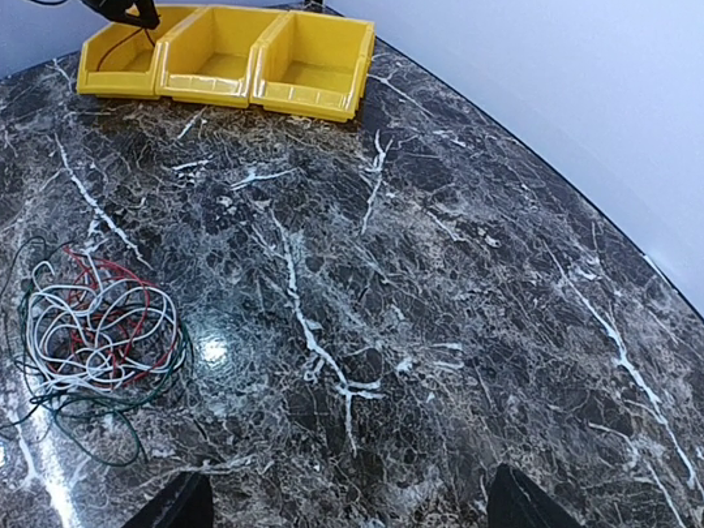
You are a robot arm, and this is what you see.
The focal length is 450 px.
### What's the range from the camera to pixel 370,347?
33.0 centimeters.

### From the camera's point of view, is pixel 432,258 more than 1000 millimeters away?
No.

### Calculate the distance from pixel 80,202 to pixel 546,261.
46.5 centimeters.

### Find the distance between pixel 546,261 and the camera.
41.0 centimeters.

